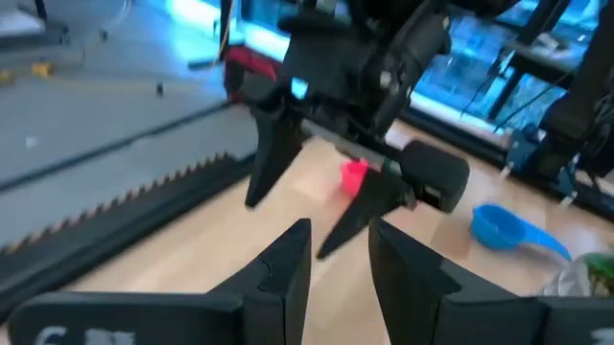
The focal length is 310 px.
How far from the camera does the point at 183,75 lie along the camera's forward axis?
258.3cm

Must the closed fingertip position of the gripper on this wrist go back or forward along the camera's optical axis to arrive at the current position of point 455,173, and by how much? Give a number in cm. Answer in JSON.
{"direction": "forward", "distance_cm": 7.5}

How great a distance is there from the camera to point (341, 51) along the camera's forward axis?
0.182 metres

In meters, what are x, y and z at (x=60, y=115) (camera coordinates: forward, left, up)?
(1.823, 1.477, 0.357)

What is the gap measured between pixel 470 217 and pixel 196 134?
1825mm

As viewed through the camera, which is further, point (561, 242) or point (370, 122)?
point (561, 242)

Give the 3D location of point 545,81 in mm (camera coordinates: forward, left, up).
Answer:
(859, -660, 262)

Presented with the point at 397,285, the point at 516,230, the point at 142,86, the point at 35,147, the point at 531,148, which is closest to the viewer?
the point at 397,285

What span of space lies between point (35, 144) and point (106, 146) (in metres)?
0.321

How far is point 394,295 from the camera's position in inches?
3.19

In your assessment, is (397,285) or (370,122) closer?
(397,285)

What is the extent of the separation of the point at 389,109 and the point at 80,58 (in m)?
2.996

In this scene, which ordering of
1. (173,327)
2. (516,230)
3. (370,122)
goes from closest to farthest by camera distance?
(173,327), (370,122), (516,230)

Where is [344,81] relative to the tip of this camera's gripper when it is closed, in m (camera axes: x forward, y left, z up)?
(0.075, -0.011, 0.075)

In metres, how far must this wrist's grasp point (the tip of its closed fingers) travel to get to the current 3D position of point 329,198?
0.317

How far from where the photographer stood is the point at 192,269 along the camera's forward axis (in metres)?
0.300

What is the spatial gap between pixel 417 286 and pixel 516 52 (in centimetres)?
107.9

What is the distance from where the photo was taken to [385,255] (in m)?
0.087

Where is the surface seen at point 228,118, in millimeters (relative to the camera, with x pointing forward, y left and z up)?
(2221, 578, 410)

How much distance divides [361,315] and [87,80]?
2626mm

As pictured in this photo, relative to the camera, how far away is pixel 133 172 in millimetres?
1592

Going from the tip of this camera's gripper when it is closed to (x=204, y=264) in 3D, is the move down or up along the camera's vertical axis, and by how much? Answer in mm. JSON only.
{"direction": "down", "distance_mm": 69}

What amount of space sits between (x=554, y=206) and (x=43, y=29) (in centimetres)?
331.2

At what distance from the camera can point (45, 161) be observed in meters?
1.518

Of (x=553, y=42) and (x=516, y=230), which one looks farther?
(x=553, y=42)

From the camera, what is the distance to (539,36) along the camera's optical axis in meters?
0.906

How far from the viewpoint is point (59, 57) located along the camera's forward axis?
2338mm
